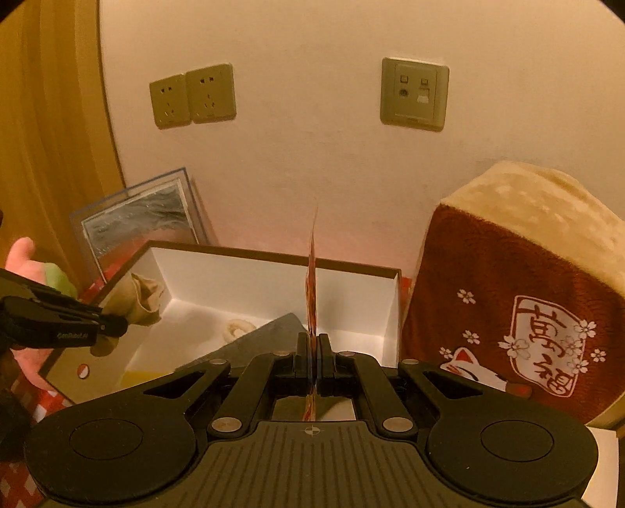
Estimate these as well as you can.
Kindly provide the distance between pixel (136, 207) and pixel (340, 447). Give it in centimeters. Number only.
48.0
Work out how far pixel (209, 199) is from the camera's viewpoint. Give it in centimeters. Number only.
49.2
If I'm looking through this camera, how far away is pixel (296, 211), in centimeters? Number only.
46.3
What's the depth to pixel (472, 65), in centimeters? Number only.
25.3
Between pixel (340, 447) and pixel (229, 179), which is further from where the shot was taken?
pixel (229, 179)
